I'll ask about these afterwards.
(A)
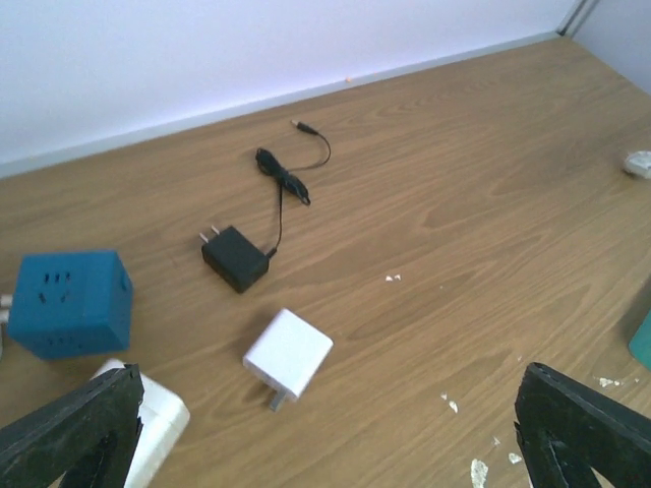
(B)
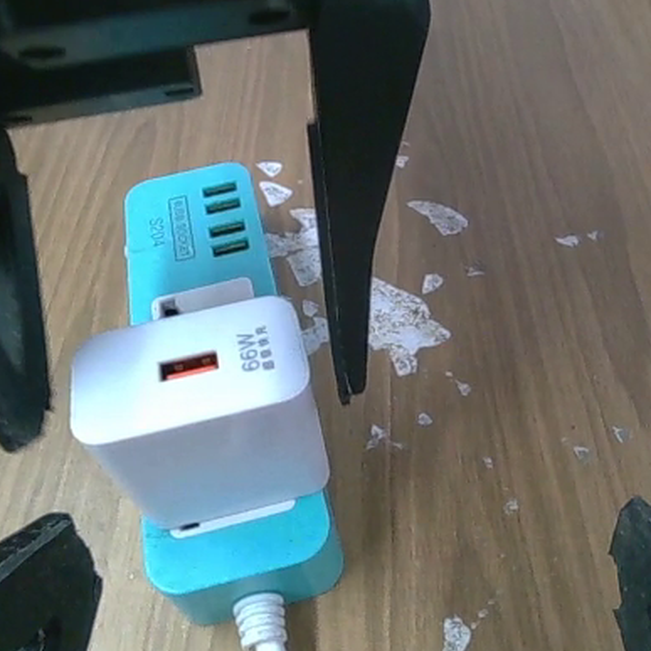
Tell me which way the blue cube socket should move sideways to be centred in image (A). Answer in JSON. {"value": "right"}
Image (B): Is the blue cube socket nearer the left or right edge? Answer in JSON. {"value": "left"}
